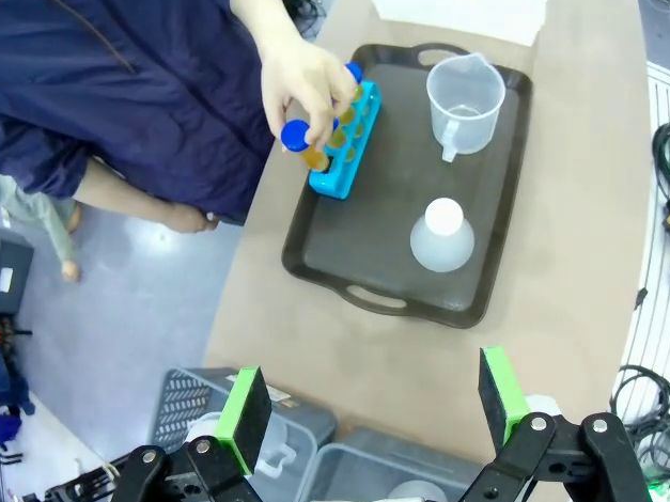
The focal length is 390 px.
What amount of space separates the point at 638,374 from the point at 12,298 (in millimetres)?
3075

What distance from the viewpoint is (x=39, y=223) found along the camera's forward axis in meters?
1.745

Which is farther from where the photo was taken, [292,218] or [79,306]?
[79,306]

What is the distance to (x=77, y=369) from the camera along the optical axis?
70.66 inches

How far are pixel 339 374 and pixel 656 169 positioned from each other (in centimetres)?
68.8

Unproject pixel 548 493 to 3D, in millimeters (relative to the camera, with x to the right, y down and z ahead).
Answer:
(301, 340, 409)

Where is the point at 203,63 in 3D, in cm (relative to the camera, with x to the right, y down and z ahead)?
(-19.7, -28.2, 51.4)

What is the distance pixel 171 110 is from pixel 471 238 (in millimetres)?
469

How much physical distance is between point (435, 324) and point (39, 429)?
2.732m

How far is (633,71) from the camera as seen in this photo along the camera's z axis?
46.7 cm

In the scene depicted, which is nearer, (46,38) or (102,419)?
(46,38)

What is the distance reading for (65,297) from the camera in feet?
6.245

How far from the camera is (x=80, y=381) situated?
5.828 ft

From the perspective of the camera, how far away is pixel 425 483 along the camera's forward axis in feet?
1.452

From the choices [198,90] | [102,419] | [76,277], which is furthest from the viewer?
[76,277]

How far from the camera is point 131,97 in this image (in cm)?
47.1

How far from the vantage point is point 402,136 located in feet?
1.811

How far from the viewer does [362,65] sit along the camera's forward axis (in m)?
0.582

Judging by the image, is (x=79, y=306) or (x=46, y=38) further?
(x=79, y=306)

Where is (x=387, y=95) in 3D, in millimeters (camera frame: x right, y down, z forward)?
(81, -243, 570)

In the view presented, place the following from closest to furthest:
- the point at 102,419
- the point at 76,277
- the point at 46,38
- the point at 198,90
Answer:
1. the point at 46,38
2. the point at 198,90
3. the point at 102,419
4. the point at 76,277

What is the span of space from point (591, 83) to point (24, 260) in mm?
2948

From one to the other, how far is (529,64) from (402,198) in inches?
12.45
